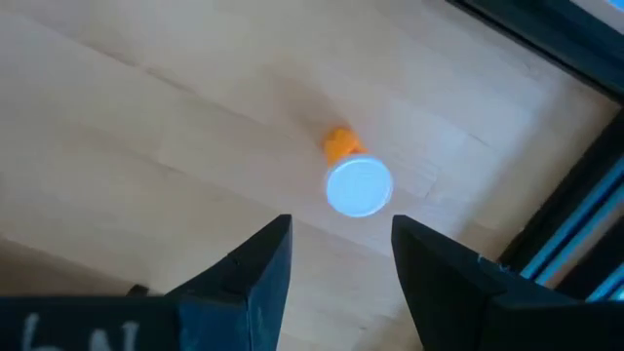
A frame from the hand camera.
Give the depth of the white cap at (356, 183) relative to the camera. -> Approx. 13.1 cm
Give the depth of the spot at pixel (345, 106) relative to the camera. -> Approx. 17.8 cm
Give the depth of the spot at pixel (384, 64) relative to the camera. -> Approx. 17.0 cm
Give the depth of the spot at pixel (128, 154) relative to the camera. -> Approx. 18.6 cm
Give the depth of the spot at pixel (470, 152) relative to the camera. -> Approx. 18.9 cm
